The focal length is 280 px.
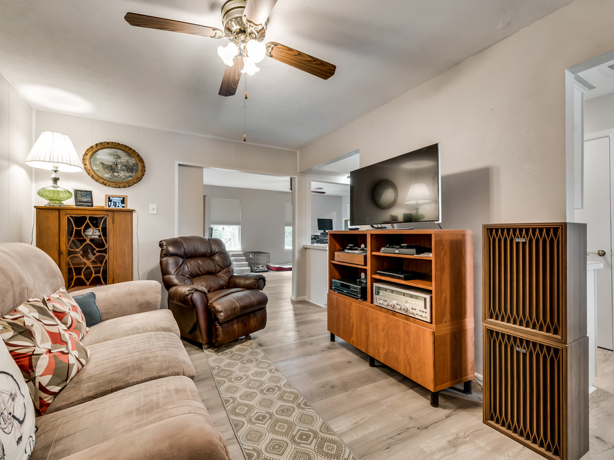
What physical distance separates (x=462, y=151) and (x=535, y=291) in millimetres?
1162

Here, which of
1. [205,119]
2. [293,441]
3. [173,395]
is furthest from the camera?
[205,119]

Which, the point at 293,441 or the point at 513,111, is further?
the point at 513,111

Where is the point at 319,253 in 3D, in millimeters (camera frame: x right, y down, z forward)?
(170, 344, 4138)

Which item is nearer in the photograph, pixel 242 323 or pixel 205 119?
pixel 242 323

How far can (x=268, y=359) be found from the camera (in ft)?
7.76

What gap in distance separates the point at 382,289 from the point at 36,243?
2.99 metres

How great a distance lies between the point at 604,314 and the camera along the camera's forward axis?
105 inches

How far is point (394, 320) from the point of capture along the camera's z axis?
205cm

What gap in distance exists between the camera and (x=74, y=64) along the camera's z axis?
208cm

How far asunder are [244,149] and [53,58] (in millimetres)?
2246

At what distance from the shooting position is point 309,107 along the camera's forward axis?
2916mm

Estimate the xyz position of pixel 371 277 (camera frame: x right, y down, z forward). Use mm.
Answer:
(517, 381, 2326)

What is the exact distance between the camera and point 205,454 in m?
0.68

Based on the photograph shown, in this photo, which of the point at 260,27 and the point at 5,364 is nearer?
the point at 5,364

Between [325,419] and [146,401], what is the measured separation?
1.05m

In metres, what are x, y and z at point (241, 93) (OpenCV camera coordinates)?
(-0.61, -1.25, 2.59)

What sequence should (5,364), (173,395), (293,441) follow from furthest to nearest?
(293,441) > (173,395) > (5,364)

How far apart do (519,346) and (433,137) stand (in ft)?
5.36

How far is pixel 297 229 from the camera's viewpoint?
14.4 ft

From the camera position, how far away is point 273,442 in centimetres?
146

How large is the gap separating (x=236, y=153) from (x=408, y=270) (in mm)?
2791

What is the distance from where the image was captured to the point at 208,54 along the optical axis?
78.2 inches
